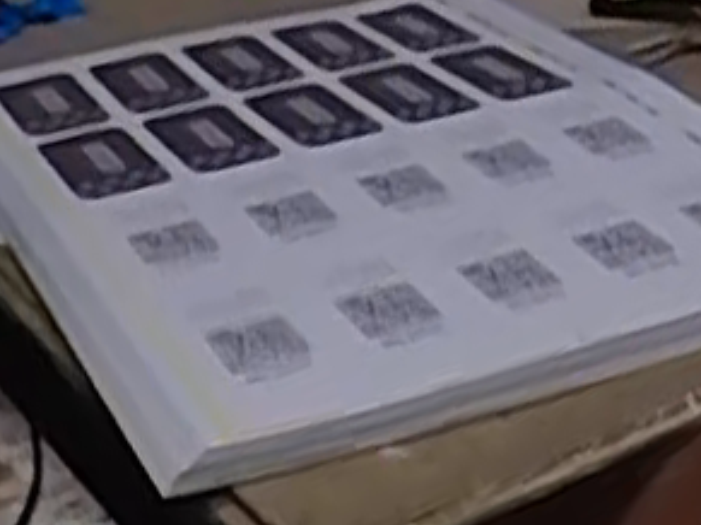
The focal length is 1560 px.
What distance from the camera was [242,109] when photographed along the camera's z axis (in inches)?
32.74

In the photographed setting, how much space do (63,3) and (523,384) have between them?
0.568 m

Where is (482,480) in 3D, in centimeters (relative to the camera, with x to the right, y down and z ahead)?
(4.6, 7.5, 53.4)

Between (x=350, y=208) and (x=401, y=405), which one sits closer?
(x=401, y=405)

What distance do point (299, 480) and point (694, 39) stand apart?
1.529ft

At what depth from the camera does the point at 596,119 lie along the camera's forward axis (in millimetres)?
774

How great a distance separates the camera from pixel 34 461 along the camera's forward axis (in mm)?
728

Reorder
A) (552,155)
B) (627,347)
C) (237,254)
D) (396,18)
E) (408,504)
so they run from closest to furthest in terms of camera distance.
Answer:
(408,504)
(627,347)
(237,254)
(552,155)
(396,18)

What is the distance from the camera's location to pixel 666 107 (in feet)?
2.593

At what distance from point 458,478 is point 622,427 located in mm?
67

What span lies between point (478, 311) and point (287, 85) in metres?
0.283

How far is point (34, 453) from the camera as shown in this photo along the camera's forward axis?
73.5 centimetres

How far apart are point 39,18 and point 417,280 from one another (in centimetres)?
50.1

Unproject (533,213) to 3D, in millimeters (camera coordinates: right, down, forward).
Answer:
(81, -22, 682)

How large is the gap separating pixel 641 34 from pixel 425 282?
0.367m

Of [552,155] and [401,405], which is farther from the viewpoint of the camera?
[552,155]

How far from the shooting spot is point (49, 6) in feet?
3.396

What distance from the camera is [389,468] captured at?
1.793ft

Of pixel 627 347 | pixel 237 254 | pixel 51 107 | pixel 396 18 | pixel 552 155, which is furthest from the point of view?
pixel 396 18

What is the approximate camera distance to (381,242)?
0.660 meters

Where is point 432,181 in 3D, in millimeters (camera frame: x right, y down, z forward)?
(38, -37, 714)

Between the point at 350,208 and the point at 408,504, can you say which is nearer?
the point at 408,504

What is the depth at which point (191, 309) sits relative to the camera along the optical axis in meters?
0.618
